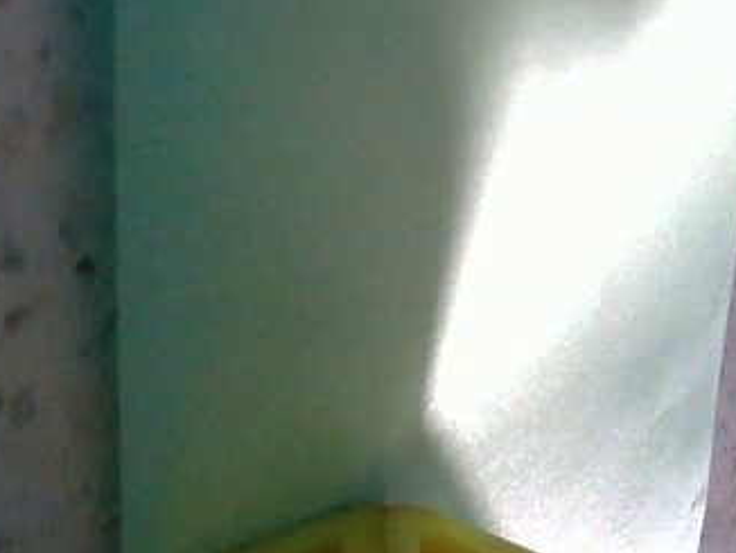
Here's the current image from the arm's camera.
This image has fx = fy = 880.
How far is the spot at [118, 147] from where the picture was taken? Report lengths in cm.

6.3 cm

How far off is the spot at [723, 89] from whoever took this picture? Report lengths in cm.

11.2 cm

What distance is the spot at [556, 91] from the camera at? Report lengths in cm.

9.2 cm

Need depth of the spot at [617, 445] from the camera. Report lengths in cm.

12.2 cm

